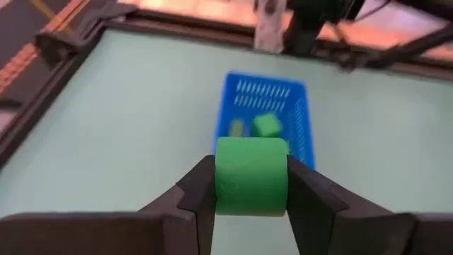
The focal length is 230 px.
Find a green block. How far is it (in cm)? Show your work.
Pixel: (266, 123)
Endpoints: (253, 125), (281, 125)
Span in pixels = 281 - 253 = 28 px
Physical span ~ 3.6 cm
Depth = focal length * physical span / span in pixels = 230 * 3.6 / 28 = 29.6 cm
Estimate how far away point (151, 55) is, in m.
0.384
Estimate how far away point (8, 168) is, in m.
0.260
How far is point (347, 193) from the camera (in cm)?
6.9
